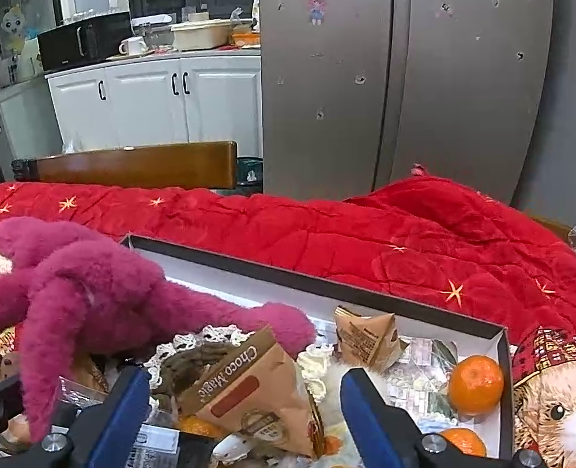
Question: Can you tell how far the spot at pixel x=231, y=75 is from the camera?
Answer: 143.5 cm

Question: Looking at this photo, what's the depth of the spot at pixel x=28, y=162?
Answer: 51.9 cm

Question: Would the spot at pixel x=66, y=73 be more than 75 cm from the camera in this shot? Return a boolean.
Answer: True

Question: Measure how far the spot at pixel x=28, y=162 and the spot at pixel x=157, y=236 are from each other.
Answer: 41.2 cm

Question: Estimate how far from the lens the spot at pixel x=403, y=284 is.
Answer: 29.8 cm

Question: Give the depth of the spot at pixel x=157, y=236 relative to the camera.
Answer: 33.9 cm

